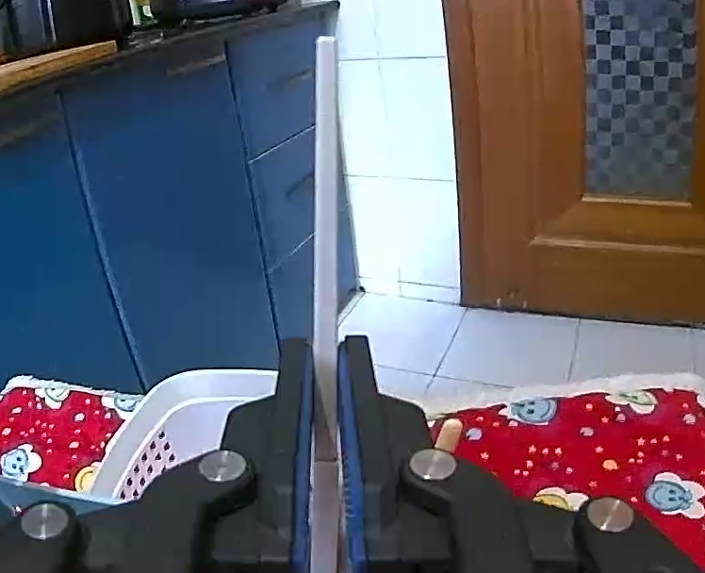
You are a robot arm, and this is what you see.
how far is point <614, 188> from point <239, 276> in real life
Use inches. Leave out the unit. 32.5
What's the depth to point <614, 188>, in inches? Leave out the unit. 46.5
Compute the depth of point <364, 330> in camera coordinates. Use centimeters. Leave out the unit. 148.2
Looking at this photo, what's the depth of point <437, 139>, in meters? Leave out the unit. 1.316
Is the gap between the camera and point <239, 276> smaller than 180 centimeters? Yep
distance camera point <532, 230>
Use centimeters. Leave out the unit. 130.2
